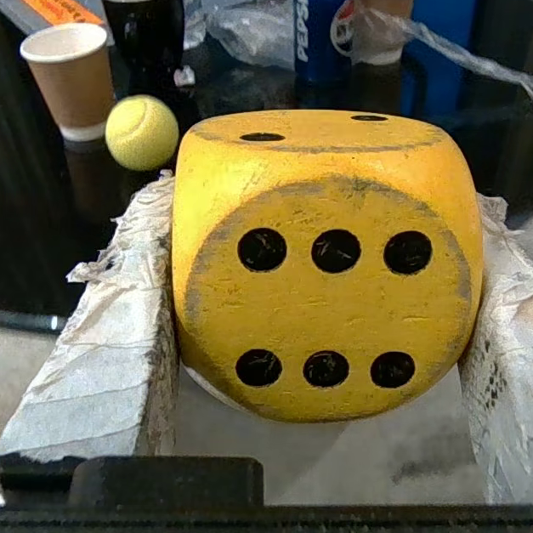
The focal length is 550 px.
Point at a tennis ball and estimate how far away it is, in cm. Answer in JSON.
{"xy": [141, 123], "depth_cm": 47.6}
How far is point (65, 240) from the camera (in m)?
0.451
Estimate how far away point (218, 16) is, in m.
0.650
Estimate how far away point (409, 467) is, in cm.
72.9
